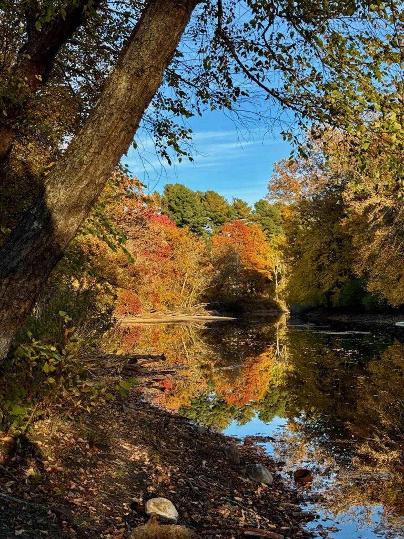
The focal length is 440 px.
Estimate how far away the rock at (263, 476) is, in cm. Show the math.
Endpoints: (249, 476), (272, 476)
Real size ≈ 26.3 cm
Apparent size = 272 - 249 = 23 px
Distance from the camera = focal length · real size / apparent size = 440 · 26.3 / 23 = 503.1 cm
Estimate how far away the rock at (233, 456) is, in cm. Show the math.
Endpoints: (232, 445), (232, 463)
Real size ≈ 23.2 cm
Apparent size = 463 - 445 = 18 px
Distance from the camera = focal length · real size / apparent size = 440 · 23.2 / 18 = 567.1 cm
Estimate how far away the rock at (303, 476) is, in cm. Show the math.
Endpoints: (293, 476), (312, 476)
Real size ≈ 22.6 cm
Apparent size = 312 - 293 = 19 px
Distance from the camera = focal length · real size / apparent size = 440 · 22.6 / 19 = 523.4 cm
